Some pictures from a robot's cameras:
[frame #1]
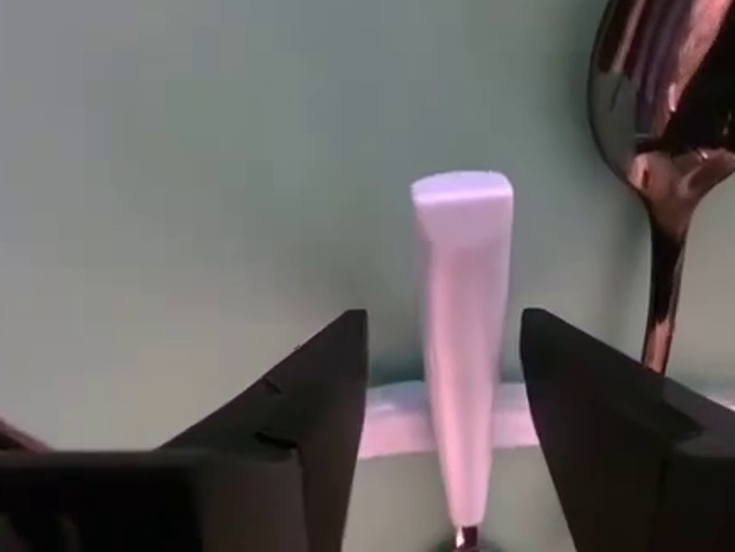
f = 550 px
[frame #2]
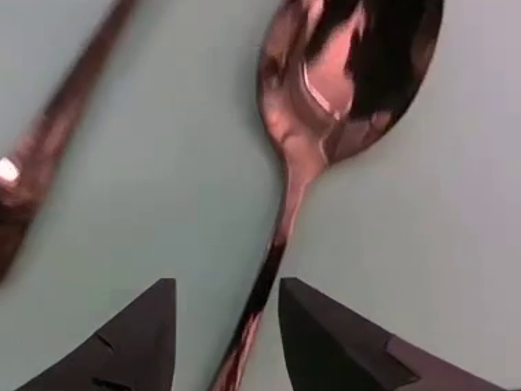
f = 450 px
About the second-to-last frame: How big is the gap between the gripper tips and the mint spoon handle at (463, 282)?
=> 0.020 metres
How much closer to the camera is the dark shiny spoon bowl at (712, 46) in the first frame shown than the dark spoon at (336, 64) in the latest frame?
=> 0.024 metres
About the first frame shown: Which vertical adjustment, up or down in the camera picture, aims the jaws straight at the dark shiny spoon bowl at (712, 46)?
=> Up
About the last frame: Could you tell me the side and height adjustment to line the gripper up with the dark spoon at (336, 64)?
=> Right: 0.022 metres; up: 0.055 metres
